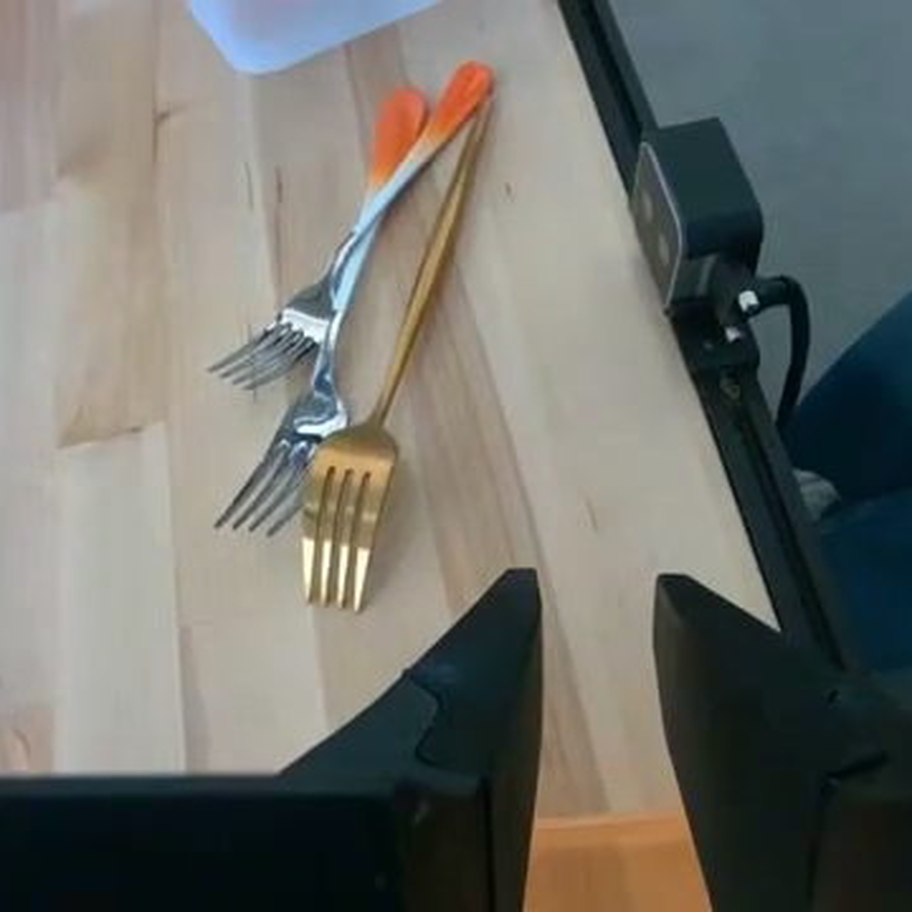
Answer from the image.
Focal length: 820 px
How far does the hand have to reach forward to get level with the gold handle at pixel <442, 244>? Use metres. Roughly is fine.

0.22

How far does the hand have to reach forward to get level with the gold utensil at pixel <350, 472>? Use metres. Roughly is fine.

0.15

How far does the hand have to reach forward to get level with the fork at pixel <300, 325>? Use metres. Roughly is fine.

0.21

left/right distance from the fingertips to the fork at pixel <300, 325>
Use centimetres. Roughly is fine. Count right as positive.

-9

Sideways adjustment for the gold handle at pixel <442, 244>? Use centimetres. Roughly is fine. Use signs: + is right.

-4

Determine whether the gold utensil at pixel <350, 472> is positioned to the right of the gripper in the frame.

No.

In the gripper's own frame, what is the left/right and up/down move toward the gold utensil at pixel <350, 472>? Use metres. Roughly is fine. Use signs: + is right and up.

[-0.07, -0.04]

